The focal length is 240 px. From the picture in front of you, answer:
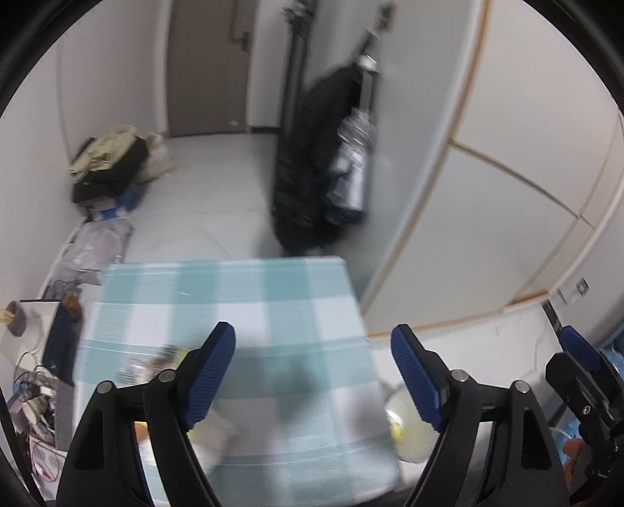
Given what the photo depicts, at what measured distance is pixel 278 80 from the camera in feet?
4.978

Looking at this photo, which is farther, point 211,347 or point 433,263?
point 433,263

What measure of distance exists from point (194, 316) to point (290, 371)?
13.6cm

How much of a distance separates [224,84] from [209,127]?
425 mm

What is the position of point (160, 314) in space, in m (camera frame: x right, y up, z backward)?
(-0.195, -0.063, -0.263)

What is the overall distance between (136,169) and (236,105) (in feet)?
4.115

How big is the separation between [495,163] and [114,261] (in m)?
1.084

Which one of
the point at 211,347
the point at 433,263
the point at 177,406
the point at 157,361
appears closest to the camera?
the point at 177,406

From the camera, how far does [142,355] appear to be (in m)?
0.221

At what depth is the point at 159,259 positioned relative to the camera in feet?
2.548

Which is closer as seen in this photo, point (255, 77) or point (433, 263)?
point (433, 263)

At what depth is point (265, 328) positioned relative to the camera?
27.8 cm

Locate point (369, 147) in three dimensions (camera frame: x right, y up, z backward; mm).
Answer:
(93, 190, -344)

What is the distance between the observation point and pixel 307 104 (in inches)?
12.70

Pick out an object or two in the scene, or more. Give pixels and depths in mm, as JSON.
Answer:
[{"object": "trash", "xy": [168, 359], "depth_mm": 228}, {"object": "dark coat", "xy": [308, 176], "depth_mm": 398}]

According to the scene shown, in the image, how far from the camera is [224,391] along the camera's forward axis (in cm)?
22.1

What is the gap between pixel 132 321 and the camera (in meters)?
0.245

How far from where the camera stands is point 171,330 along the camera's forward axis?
253 millimetres
